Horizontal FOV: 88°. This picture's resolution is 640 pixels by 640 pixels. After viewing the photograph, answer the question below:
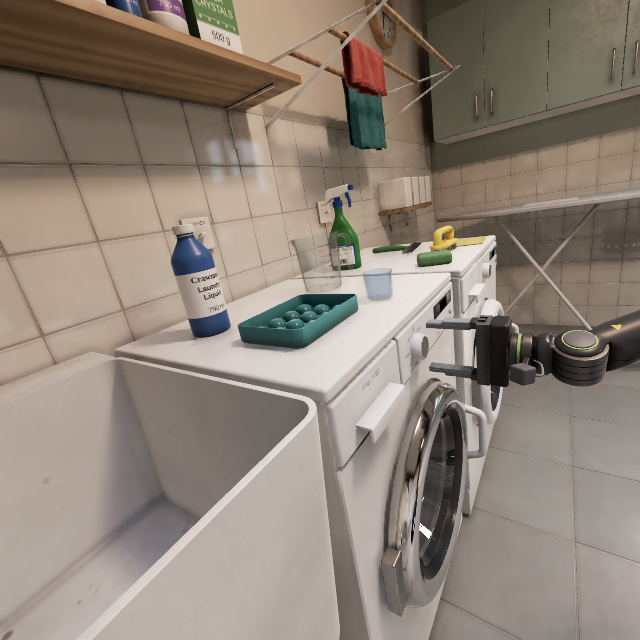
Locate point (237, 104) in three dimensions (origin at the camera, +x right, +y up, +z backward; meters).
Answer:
(-0.230, 0.600, -0.922)

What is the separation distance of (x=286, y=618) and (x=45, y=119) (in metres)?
0.876

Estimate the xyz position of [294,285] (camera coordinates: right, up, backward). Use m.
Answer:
(-0.080, 0.108, -1.036)

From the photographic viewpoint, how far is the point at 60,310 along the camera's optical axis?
0.651m

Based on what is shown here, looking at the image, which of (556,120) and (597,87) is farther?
(556,120)

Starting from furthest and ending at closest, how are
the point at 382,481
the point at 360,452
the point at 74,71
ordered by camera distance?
the point at 74,71, the point at 382,481, the point at 360,452

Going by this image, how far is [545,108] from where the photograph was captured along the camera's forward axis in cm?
178.6

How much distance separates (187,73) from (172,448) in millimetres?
772

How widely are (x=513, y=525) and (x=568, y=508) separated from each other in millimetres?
199

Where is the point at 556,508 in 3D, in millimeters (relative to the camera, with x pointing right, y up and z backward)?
(782, -623, -1094)

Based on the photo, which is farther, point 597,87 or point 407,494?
point 597,87

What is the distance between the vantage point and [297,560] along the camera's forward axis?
32.8 cm

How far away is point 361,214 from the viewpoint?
163.3 centimetres

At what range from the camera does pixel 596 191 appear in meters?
2.026

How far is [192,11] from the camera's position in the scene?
0.636 m

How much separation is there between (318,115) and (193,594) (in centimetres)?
148.1

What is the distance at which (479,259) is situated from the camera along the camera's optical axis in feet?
3.443

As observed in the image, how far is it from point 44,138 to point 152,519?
2.462 ft

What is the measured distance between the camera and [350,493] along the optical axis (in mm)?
458

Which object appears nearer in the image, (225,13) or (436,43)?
(225,13)

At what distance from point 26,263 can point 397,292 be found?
729 millimetres

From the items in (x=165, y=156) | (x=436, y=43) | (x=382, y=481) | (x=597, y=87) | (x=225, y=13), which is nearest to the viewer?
(x=382, y=481)

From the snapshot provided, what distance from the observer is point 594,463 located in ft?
4.046
